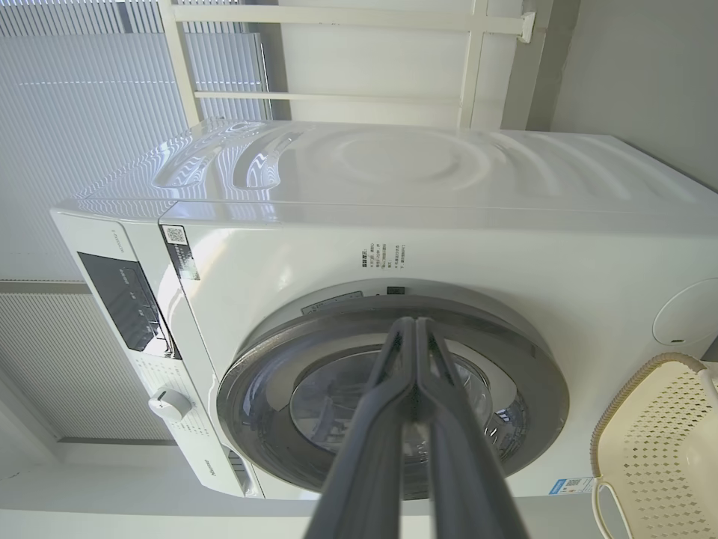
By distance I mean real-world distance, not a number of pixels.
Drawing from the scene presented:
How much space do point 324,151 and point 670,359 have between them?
0.498 metres

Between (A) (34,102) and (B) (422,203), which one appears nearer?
(B) (422,203)

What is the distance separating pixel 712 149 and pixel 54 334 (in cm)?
228.4

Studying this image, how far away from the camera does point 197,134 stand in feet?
1.965

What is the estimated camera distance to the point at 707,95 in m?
0.420

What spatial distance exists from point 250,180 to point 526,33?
781 millimetres

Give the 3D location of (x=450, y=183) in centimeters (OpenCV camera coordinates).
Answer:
(10.8, -10.3, 42.3)

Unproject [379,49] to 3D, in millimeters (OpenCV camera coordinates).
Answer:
(52, -560, 916)

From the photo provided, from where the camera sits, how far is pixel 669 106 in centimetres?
48.6

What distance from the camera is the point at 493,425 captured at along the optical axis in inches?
18.99

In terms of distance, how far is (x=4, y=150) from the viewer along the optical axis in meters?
1.224

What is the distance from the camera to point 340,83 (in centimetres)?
97.2

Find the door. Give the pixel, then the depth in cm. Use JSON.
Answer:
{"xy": [538, 374], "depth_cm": 38.1}

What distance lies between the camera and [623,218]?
1.150 feet

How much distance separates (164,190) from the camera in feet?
1.398

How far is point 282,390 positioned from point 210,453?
247mm

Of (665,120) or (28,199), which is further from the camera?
(28,199)
